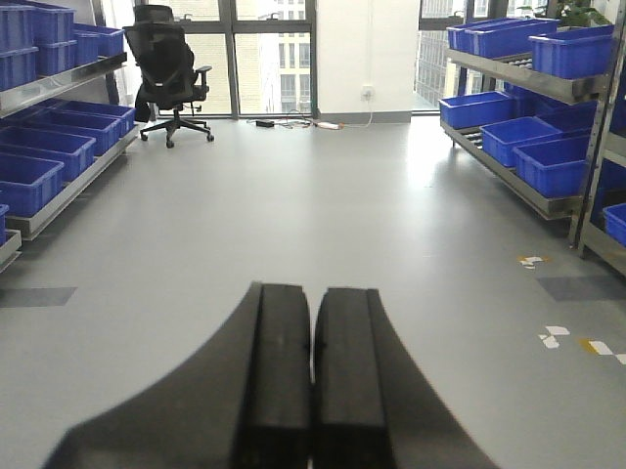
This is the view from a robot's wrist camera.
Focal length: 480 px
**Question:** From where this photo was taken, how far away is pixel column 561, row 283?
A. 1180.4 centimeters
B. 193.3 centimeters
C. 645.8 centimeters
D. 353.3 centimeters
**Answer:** B.

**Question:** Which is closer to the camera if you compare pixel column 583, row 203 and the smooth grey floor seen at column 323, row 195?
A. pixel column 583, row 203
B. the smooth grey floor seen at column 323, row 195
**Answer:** A.

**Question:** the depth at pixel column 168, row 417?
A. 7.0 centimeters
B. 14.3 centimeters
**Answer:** A.

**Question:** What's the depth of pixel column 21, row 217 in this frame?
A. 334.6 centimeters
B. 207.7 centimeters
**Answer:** B.

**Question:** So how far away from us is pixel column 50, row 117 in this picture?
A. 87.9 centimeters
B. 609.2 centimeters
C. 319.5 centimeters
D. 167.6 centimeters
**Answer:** C.

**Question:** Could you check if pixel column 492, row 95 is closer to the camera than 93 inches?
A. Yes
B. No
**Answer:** B.

